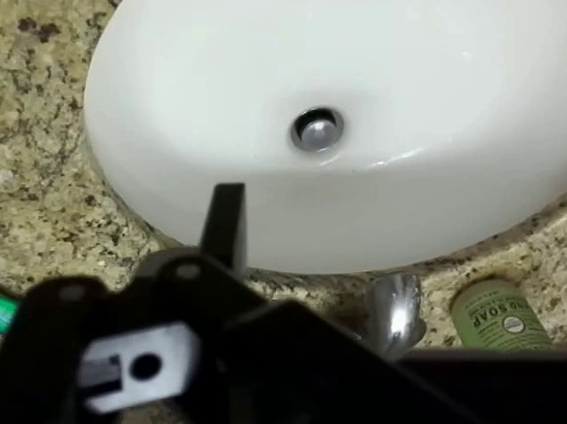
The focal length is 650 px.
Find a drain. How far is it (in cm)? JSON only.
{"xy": [316, 129], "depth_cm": 42.9}
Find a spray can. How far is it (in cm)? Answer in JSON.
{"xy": [498, 324], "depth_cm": 53.4}
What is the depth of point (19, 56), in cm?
35.6
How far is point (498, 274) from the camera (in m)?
0.572
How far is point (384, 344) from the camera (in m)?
0.453
